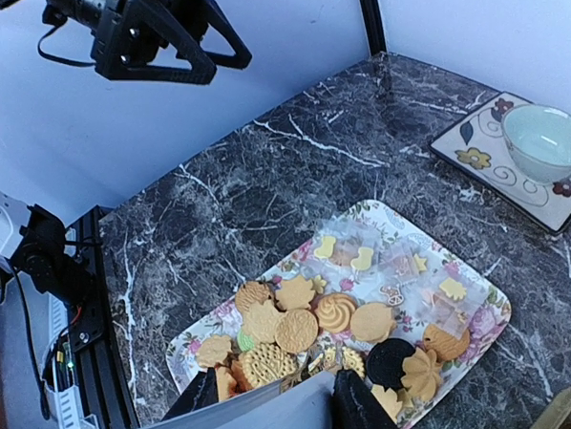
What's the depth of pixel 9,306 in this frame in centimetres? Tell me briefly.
I'd say 48 centimetres.

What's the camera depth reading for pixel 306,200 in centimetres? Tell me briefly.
Maybe 43 centimetres.

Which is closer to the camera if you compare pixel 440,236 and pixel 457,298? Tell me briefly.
It's pixel 457,298.

